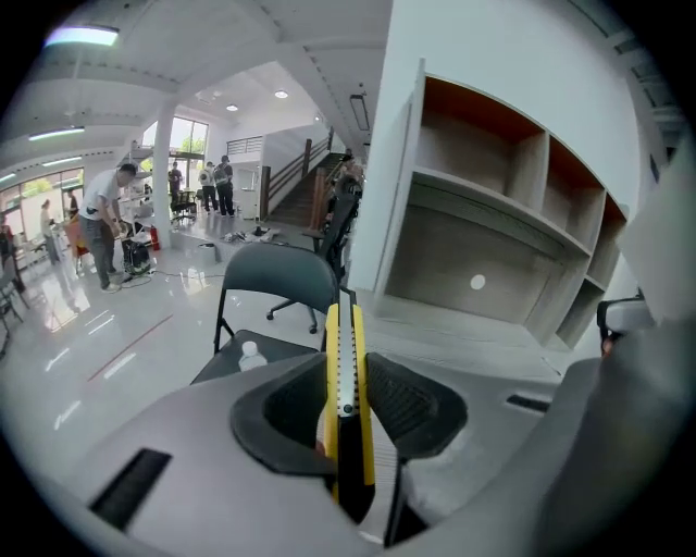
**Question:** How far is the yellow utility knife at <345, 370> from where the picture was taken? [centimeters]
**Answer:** 9.7

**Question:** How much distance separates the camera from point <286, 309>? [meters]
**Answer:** 1.428

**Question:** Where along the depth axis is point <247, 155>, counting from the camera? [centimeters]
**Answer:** 306.9

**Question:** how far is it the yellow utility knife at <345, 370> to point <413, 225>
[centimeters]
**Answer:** 40.4

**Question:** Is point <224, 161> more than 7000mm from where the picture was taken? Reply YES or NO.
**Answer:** NO.

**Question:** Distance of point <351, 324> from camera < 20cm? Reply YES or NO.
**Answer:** YES.

